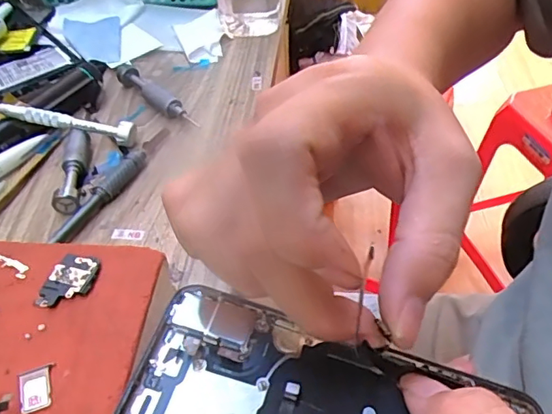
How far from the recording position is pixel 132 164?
0.359 m

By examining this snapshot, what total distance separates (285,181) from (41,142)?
0.304 m

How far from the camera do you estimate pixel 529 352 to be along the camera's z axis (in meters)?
0.288

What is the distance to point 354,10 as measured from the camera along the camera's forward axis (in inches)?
64.86

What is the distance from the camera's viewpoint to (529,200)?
51.8 centimetres

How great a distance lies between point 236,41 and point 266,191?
37.8 cm

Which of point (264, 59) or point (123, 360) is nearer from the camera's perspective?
point (123, 360)

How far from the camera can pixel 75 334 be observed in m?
0.232

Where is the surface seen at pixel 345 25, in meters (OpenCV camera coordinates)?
(0.214, -0.558, 1.590)

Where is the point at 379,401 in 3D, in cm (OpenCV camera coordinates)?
(3.7, 7.0, 18.6)

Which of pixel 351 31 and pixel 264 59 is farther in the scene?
pixel 351 31

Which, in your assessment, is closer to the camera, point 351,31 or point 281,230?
point 281,230

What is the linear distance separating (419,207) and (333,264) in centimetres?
4.8

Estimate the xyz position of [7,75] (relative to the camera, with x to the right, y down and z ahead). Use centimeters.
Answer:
(-23.8, -11.7, 45.9)

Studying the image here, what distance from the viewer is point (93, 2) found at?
53.4cm

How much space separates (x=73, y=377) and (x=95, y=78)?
0.924ft

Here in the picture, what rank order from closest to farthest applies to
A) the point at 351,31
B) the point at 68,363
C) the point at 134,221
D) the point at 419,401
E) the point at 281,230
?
1. the point at 281,230
2. the point at 419,401
3. the point at 68,363
4. the point at 134,221
5. the point at 351,31

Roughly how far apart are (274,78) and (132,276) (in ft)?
0.840

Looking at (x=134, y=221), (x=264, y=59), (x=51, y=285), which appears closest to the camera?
(x=51, y=285)

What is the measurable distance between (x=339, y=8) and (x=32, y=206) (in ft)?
4.705

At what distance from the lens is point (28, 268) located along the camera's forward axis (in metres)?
0.258

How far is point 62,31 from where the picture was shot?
49.8 cm

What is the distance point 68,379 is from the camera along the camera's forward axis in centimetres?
21.7
